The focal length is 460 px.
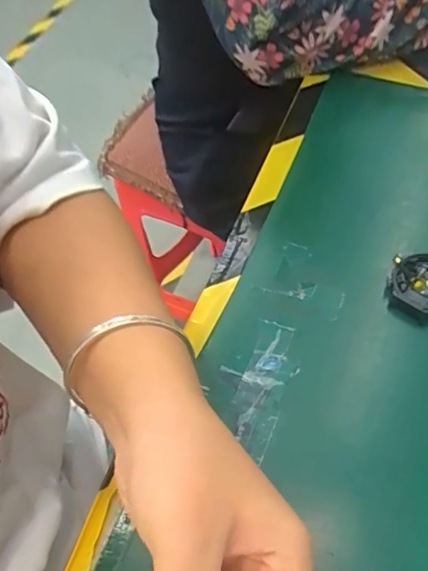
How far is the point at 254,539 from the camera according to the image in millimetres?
152

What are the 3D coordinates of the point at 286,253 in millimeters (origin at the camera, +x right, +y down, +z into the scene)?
(57, -17, 355)

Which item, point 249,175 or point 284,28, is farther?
point 249,175

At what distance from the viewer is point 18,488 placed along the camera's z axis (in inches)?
11.76

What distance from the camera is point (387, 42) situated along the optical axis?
463 mm

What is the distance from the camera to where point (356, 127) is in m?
0.497

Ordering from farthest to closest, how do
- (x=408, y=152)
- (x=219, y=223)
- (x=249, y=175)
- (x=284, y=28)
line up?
(x=219, y=223) > (x=249, y=175) > (x=408, y=152) > (x=284, y=28)

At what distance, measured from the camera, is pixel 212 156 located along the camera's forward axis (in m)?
0.694

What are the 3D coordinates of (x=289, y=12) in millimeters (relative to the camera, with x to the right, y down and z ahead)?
(70, -196, 436)

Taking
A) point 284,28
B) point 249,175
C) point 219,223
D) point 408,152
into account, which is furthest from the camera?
point 219,223

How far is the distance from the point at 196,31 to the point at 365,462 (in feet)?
1.767

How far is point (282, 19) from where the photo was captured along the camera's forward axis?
440mm

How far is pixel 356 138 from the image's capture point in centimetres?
50.4

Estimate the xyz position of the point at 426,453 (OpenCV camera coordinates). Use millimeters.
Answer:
(276, 216, 523)

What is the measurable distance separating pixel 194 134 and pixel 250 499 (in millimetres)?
606

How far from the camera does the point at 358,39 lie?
1.506 ft

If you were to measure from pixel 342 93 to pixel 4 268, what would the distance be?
13.46 inches

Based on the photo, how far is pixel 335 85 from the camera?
47.7 centimetres

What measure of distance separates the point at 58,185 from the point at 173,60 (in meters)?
0.449

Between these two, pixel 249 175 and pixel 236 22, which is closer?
pixel 236 22

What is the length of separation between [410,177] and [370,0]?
153mm

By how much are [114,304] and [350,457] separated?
452 millimetres
